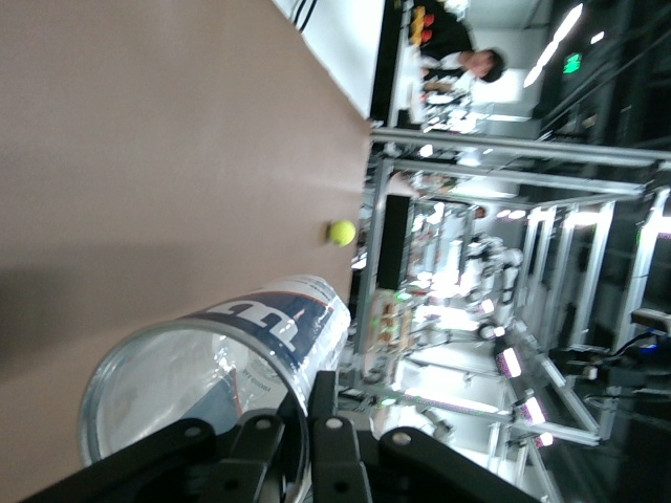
Question: Which object lies further away from the lens, the surface at <71, 247> or the surface at <334, 246>?
A) the surface at <334, 246>
B) the surface at <71, 247>
Answer: A

Question: What's the spatial distance between the surface at <334, 246> and the surface at <397, 163>?
A) 1.045 m
B) 1.632 m
C) 0.429 m
D) 0.669 m
Answer: A

Question: In this photo, does the surface at <399, 439> lie less than 0.3 m from the point the shot was taken from?
A) No
B) Yes
Answer: B

Question: Which has the lower depth value, the surface at <397, 163> or the surface at <40, 351>?
A) the surface at <40, 351>
B) the surface at <397, 163>
Answer: A

Question: Depth-wise, which is further back, the surface at <327, 428> or the surface at <155, 37>?
A) the surface at <327, 428>
B) the surface at <155, 37>
Answer: B

Question: What's the distance between the surface at <327, 428> and the surface at <399, 439>?
A) 0.021 m
B) 0.042 m
C) 0.084 m
Answer: A

